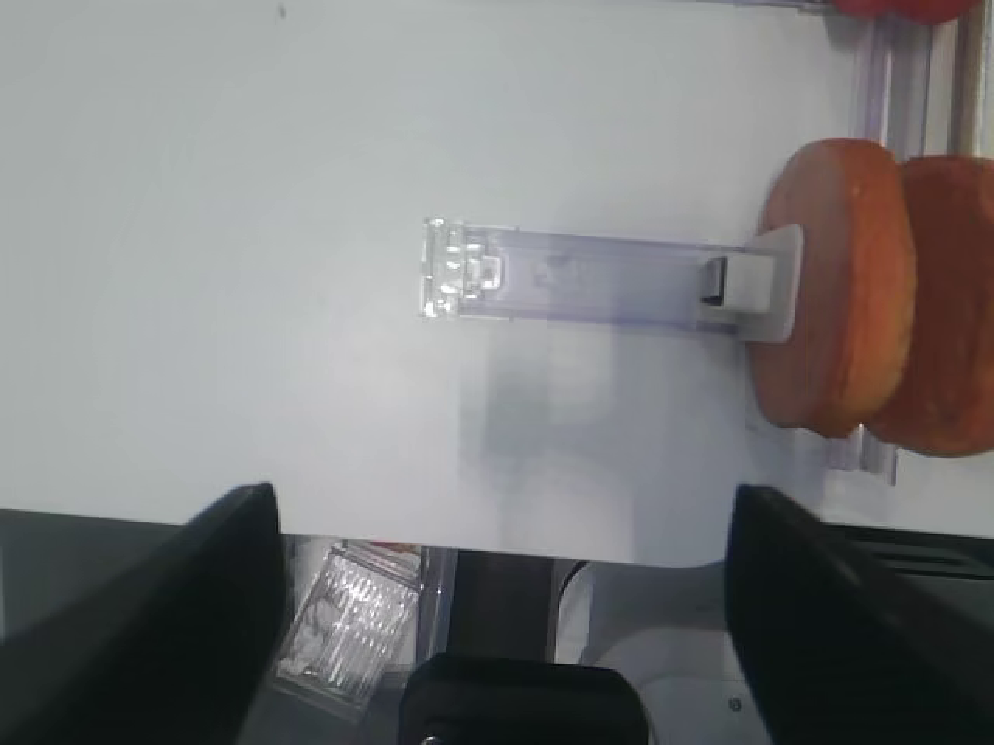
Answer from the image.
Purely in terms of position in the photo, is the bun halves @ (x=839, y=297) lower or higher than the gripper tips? higher
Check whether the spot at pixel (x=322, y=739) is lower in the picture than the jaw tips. yes
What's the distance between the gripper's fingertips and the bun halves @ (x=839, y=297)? about 13.7 centimetres
